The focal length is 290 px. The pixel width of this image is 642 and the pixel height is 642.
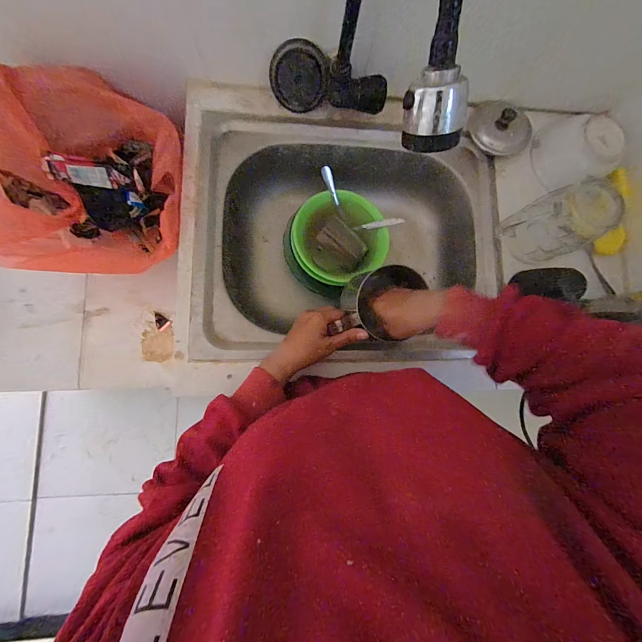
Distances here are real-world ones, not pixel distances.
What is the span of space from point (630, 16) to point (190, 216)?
0.669 meters

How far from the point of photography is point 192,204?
1.466 feet

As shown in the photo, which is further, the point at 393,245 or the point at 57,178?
the point at 393,245

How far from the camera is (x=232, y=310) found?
44.9cm

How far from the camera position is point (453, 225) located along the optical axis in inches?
21.47

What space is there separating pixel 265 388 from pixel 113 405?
3.867 feet

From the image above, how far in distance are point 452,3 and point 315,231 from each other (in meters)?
0.340

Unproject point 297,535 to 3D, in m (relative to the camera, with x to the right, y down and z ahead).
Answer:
(-0.016, 0.148, 0.201)

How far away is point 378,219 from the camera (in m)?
0.528

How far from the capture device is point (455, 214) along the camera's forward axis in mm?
540

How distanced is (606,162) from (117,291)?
91.4cm

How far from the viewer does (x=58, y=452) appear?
111.9 cm

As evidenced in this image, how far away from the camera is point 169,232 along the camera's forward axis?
433 millimetres

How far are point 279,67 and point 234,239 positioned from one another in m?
0.263

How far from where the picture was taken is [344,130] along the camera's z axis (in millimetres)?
501

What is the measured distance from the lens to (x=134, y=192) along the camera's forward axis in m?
0.456

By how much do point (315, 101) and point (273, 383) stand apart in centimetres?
44.2

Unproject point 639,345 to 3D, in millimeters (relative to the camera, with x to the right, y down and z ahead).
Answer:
(257, 19, 235)

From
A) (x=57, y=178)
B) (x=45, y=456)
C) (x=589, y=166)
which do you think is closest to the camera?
(x=57, y=178)

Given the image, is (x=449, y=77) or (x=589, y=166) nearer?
(x=449, y=77)

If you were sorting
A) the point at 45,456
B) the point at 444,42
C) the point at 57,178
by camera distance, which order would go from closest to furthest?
the point at 444,42 → the point at 57,178 → the point at 45,456

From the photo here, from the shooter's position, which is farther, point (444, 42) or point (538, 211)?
point (538, 211)

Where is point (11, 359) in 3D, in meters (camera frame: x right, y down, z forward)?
(-0.582, 0.073, 0.547)
